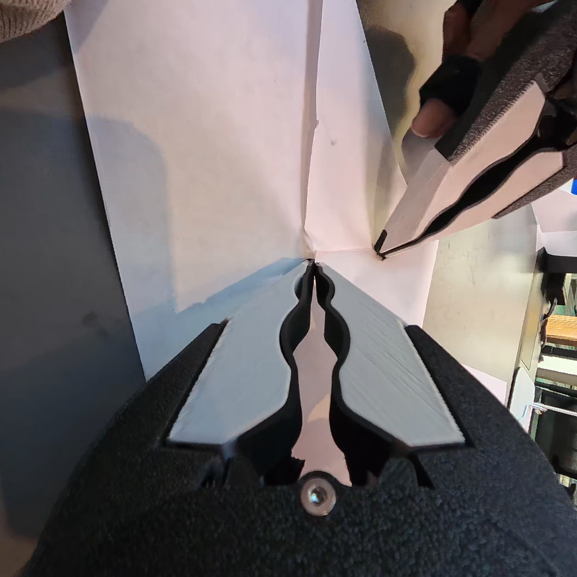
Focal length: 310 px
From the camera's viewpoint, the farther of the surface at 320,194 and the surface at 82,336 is the surface at 320,194.
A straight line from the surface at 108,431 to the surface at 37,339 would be 0.043m long.
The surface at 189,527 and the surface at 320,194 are 0.142m apart.
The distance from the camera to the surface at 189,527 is 0.048m.
